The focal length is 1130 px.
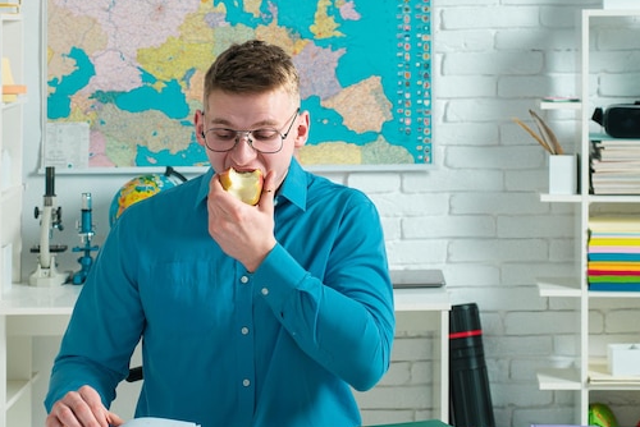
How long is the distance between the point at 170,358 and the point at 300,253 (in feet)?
0.97

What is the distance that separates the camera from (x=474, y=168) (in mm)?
3679

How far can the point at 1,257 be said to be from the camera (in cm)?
323

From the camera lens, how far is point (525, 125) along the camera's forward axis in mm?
3605

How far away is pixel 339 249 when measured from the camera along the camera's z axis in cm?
200

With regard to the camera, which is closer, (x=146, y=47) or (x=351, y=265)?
(x=351, y=265)

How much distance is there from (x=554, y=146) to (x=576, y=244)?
34 cm

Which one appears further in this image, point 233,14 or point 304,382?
point 233,14

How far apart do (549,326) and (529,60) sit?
88 cm

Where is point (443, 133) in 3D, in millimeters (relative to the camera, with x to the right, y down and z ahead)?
(402, -260, 3665)

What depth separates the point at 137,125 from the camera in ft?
11.9

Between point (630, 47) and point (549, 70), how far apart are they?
27cm

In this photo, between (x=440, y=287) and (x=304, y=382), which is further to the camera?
(x=440, y=287)

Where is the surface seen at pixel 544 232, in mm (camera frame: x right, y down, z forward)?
(739, 61, 3706)

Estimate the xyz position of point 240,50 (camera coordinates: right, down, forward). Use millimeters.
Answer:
(-140, -285, 1966)

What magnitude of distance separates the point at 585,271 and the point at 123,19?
1.65 meters

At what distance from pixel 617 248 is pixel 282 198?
1660mm

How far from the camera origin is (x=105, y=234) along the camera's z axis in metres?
3.67

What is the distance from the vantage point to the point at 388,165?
3.65m

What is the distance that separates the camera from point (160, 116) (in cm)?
362

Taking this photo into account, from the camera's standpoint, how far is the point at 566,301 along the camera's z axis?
12.2 ft
